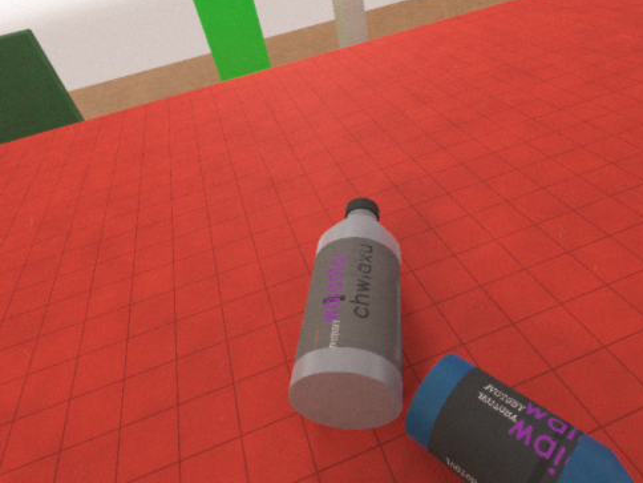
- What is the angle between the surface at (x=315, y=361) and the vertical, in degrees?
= 68
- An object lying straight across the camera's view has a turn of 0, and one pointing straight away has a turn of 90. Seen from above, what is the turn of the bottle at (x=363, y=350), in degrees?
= 82
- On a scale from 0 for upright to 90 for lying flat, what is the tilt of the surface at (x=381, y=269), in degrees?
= 47
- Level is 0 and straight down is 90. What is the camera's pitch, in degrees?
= 40
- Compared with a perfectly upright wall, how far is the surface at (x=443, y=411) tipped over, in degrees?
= 57
